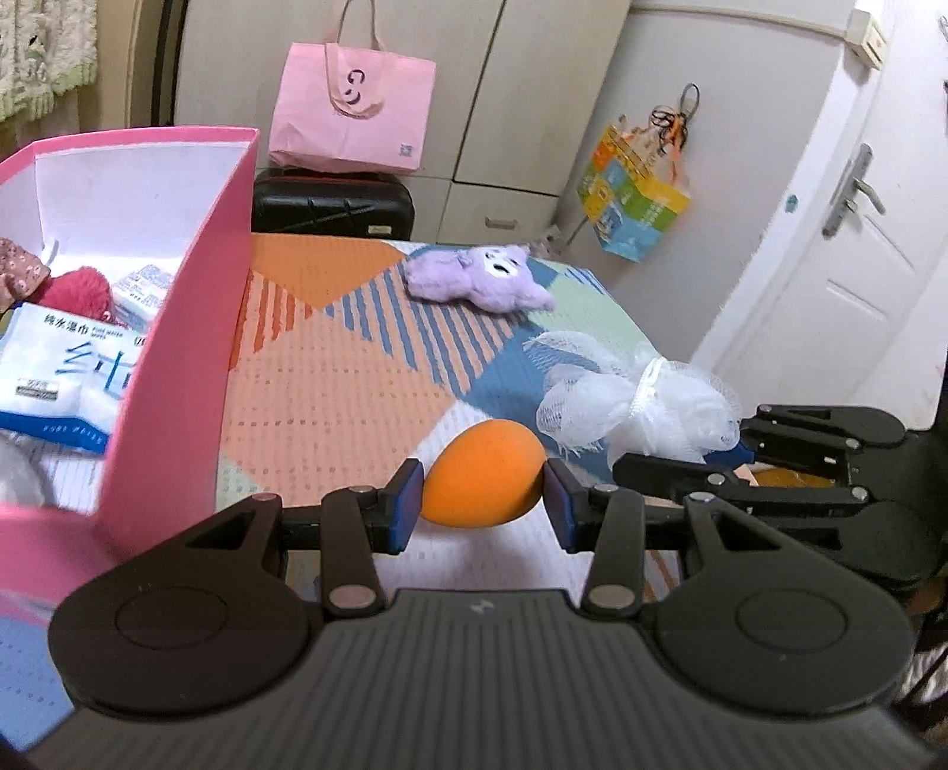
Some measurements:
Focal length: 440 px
With the pink tote bag at pixel (350, 108) as the destination, does the purple plush toy travel closer to the camera or farther from the camera?
=> farther
Tell me if the pink tote bag at pixel (350, 108) is up or down from the purple plush toy in this photo.
=> up
